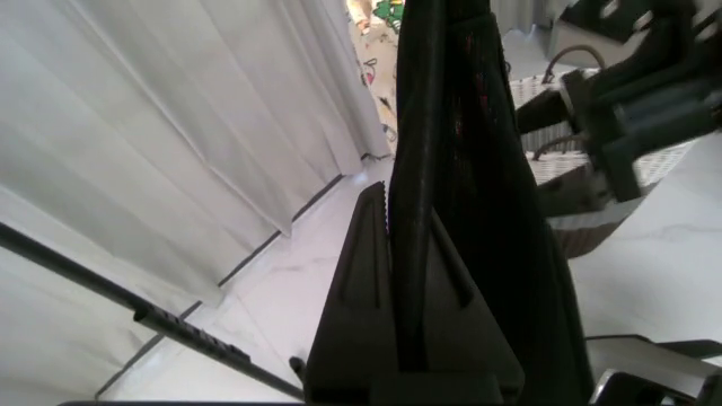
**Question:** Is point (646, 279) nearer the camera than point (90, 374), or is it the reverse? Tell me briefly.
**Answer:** Between point (646, 279) and point (90, 374), the one that comes first in depth is point (646, 279).

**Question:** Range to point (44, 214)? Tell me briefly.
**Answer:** The estimated depth of point (44, 214) from the camera is 0.96 m.

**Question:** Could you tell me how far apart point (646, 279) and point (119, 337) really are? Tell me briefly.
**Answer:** Point (119, 337) lies at a distance from point (646, 279) of about 1.74 m.

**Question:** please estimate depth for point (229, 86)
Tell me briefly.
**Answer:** Along the camera's viewing axis, point (229, 86) is 1.21 m out.

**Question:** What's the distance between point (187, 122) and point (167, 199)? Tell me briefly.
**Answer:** The distance from point (187, 122) to point (167, 199) is 0.28 m.

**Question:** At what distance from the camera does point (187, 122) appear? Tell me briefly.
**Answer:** From the viewpoint of this photo, point (187, 122) is 1.16 m away.

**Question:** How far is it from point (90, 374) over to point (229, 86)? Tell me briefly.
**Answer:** The estimated distance from point (229, 86) to point (90, 374) is 1.14 m.

